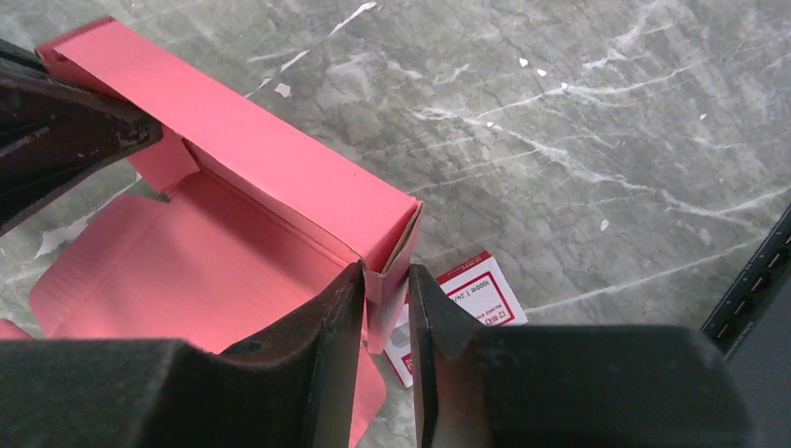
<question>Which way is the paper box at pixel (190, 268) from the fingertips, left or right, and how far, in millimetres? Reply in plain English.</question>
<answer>The left/right displacement of the paper box at pixel (190, 268) relative to the tool tip is 97 millimetres to the left.</answer>
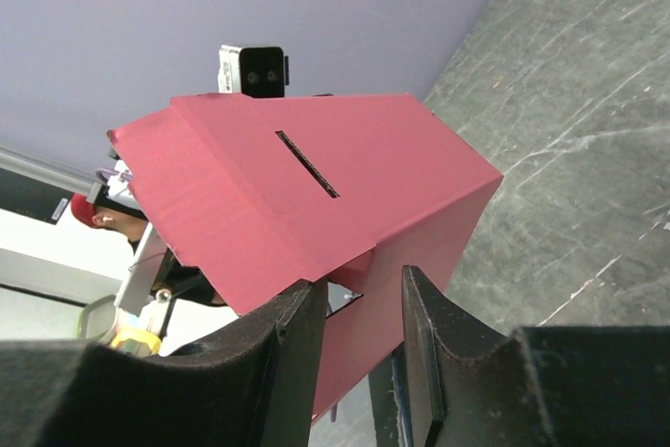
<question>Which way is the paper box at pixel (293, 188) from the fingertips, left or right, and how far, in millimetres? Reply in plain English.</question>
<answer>The left/right displacement of the paper box at pixel (293, 188) relative to the tool tip is 28 millimetres to the left.</answer>
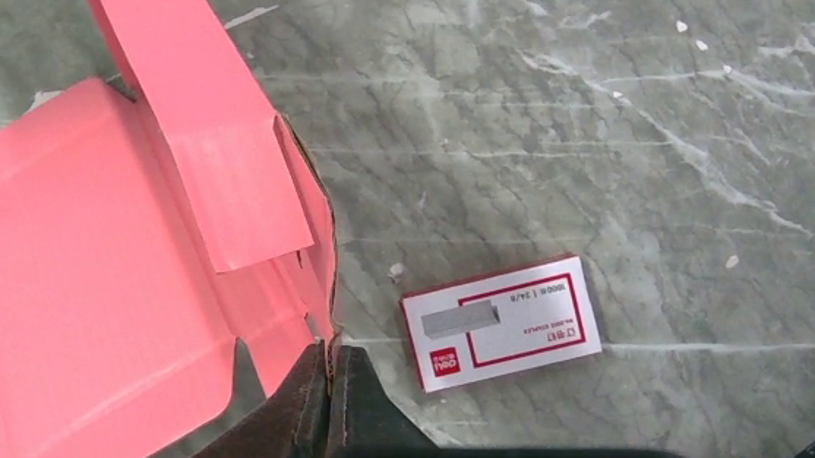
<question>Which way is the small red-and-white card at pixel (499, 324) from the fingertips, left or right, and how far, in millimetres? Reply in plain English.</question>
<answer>The left/right displacement of the small red-and-white card at pixel (499, 324) relative to the tool tip is 57 millimetres to the right.</answer>
